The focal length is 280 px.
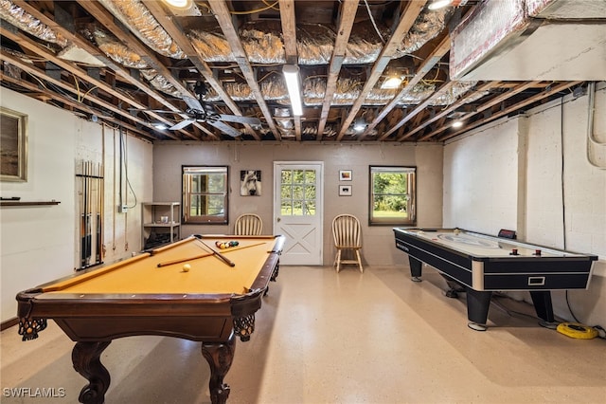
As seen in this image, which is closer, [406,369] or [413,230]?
[406,369]

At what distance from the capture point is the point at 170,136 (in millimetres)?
5090

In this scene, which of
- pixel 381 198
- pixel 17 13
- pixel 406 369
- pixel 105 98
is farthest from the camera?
pixel 381 198

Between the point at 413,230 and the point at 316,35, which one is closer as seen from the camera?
the point at 316,35

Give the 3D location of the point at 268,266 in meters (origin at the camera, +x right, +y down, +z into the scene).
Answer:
(-0.27, 0.51, 2.19)

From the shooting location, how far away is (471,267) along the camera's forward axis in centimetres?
263

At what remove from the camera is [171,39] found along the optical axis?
6.38ft

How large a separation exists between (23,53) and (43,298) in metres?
2.10

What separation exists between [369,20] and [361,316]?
2.87 meters

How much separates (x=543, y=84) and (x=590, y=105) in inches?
21.5

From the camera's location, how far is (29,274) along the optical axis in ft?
9.86

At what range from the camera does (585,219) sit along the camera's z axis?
2.87 metres

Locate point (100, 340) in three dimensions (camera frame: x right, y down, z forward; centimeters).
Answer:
(-120, 83, 166)

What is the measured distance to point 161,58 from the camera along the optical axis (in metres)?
2.36

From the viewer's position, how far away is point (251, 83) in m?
2.67

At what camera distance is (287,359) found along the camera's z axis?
91.3 inches

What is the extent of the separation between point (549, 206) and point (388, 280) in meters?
2.33

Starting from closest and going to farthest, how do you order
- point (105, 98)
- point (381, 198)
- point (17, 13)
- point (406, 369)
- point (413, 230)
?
point (17, 13)
point (406, 369)
point (105, 98)
point (413, 230)
point (381, 198)

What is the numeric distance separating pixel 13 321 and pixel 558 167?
613cm

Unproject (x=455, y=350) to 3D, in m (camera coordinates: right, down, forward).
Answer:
(1.36, 1.32, 2.47)

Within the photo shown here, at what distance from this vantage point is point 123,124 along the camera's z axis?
13.8 ft

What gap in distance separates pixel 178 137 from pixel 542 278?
18.6ft

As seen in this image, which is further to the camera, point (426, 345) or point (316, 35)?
point (426, 345)
